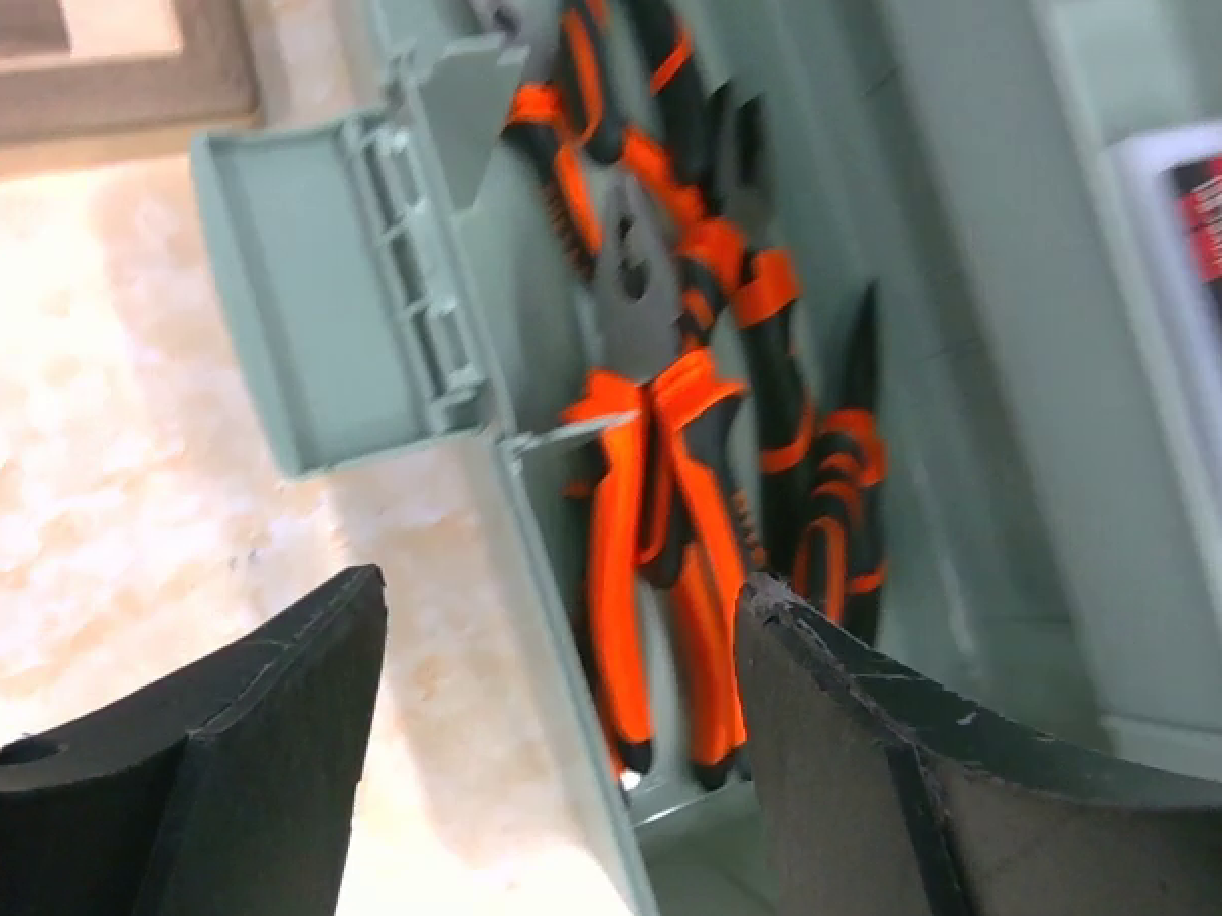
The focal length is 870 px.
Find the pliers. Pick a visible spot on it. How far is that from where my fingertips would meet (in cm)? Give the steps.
Where the fingertips would meet: pixel (552, 596), depth: about 14.9 cm
Pliers: pixel (671, 508), depth: about 28.3 cm
Forward = object depth - fingertip depth = 28.3 - 14.9 = 13.4 cm
Right of the fingertips: about 3.9 cm
Down from the fingertips: about -1.1 cm
Straight-line distance = sqrt(forward^2 + right^2 + down^2) = sqrt(13.4^2 + 3.9^2 + (-1.1)^2) = 14.0 cm
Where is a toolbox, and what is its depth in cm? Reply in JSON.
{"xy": [949, 105], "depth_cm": 23.1}
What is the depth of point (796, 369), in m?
0.336
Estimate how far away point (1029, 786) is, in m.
0.064
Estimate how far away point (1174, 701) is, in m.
0.213
